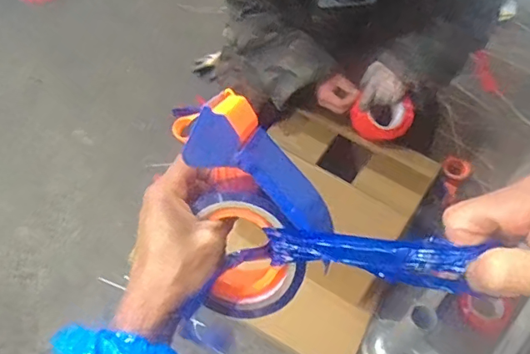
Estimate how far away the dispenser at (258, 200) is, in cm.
36.6
